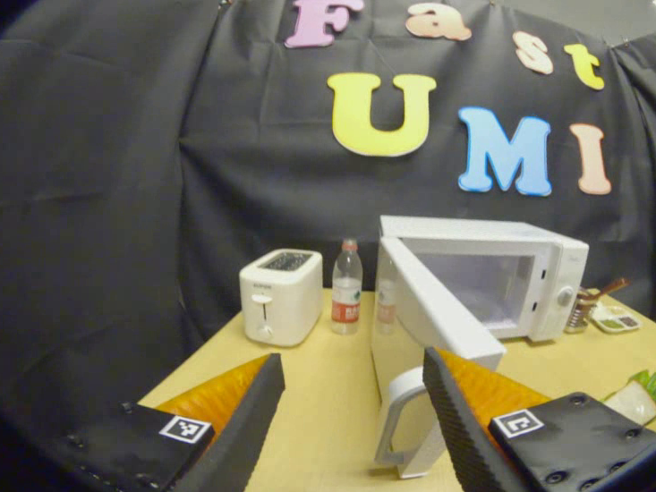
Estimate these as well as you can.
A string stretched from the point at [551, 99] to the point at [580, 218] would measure 53 centimetres.
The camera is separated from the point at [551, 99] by 69 centimetres.
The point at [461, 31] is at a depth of 70 centimetres.
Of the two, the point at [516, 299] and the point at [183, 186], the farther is the point at [183, 186].
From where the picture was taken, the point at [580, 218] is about 74 centimetres away.
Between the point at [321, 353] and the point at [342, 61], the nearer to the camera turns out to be the point at [321, 353].
